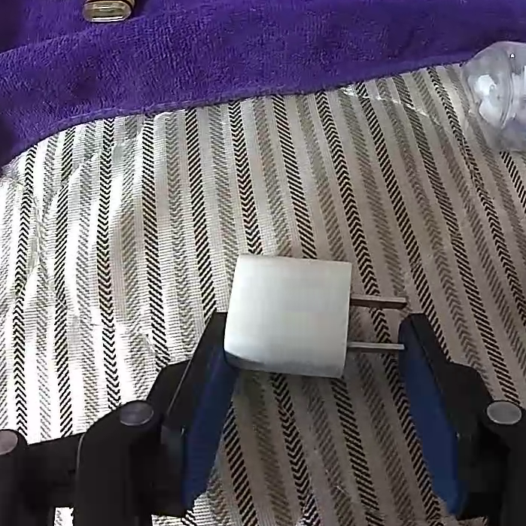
(1) Is the white cube charger at (288, 326) too wide for a parallel gripper with a 6.2 cm stroke?
Solution: No.
(2) The white cube charger at (288, 326) is the goal: which vertical direction on screen gets the purple towel at (288, 2) there?
Solution: Down.
